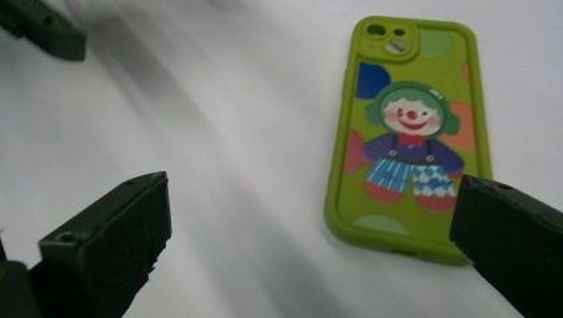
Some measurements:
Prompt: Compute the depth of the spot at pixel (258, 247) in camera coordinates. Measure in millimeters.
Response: About 142 millimeters.

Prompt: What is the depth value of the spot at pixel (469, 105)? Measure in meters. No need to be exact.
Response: About 0.16 meters.

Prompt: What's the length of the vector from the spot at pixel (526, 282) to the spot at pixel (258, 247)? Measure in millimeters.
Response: About 103 millimeters.

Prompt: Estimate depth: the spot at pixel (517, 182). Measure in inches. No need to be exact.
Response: About 6 inches.

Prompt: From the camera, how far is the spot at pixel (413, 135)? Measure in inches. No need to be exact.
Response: About 6 inches.

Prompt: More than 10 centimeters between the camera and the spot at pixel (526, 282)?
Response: No.

